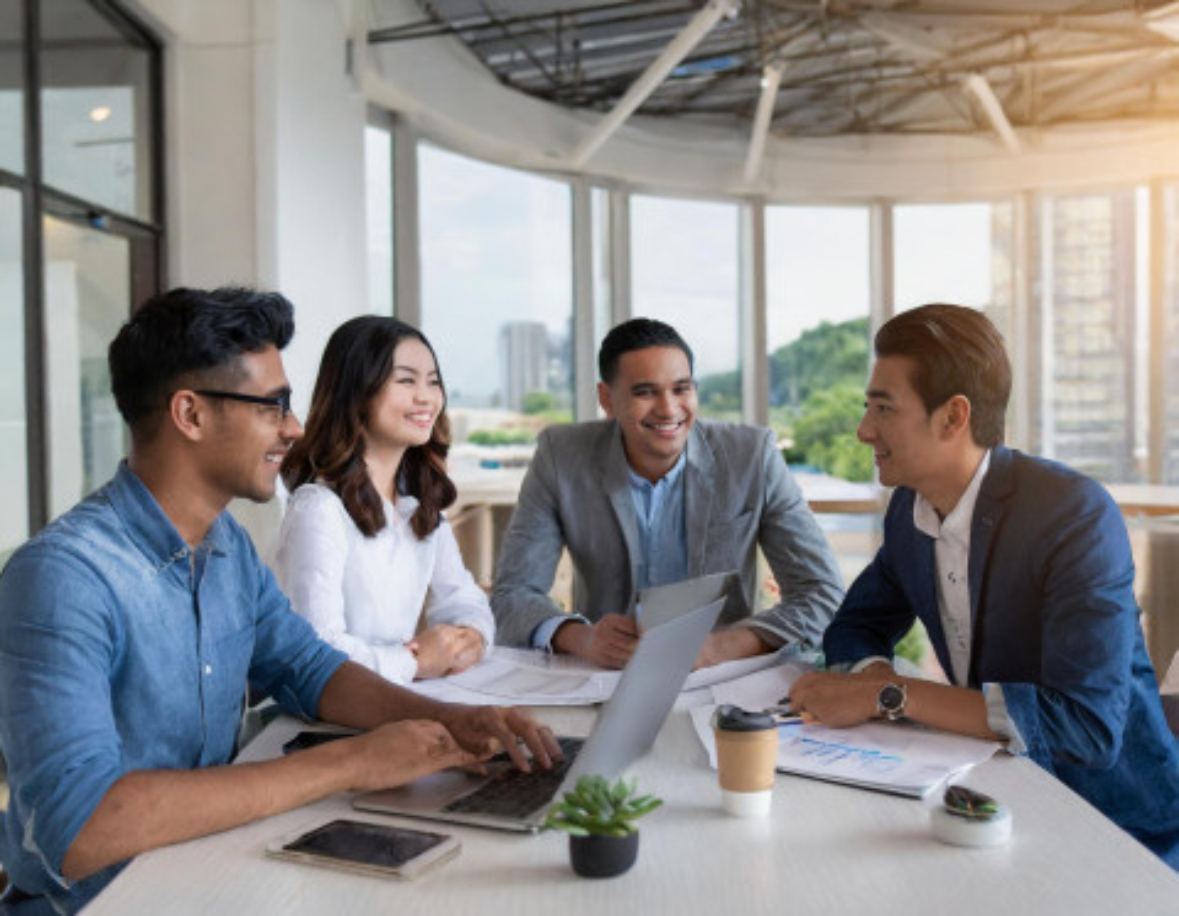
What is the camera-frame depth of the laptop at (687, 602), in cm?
168.1
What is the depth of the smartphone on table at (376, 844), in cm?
131.2
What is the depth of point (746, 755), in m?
1.436
